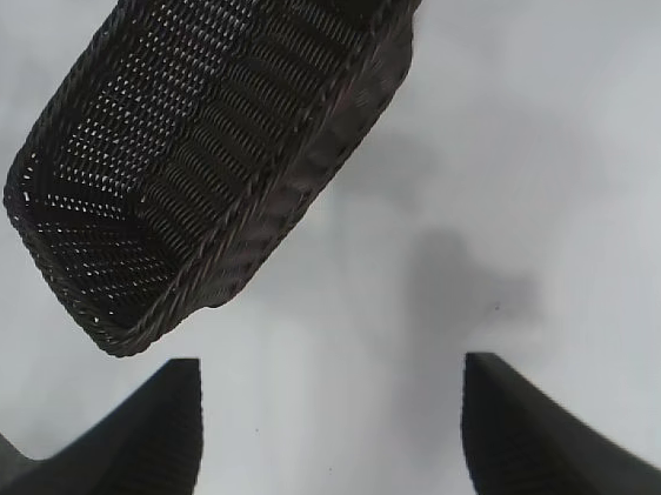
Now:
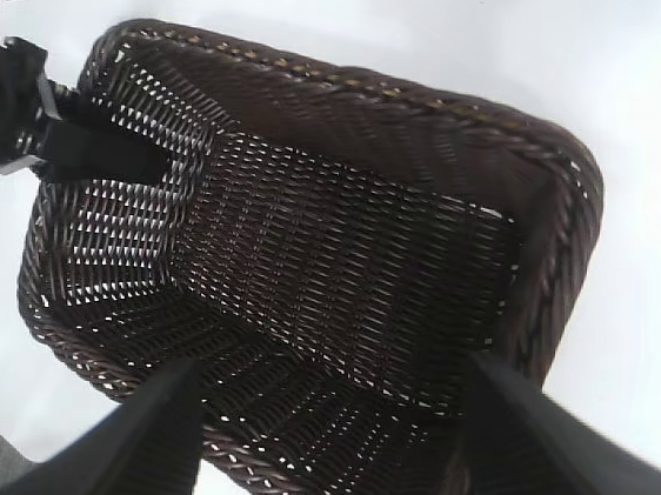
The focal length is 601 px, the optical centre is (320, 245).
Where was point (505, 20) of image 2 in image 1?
[516, 24]
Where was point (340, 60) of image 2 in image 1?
hidden
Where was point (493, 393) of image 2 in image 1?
on the gripper
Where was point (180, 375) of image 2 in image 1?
on the gripper
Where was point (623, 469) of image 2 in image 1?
on the gripper
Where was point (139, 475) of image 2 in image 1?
on the gripper
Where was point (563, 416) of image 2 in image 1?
on the gripper
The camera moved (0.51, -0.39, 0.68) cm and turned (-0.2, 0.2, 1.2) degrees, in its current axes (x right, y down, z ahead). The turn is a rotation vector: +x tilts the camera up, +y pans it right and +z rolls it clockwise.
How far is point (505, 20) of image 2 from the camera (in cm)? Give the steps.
In image 1: (516, 24)
Lens distortion: small
Without the rotation = (516, 24) rotated by (0.2, -0.2, -1.2) degrees = (509, 18)
Disparity in x = 509 − 505 = 4 px, too small to triangulate
Estimated depth ≈ 37.0 cm
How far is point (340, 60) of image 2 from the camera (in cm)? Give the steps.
In image 1: hidden, so can't triangulate
Estimated depth ≈ 41.8 cm
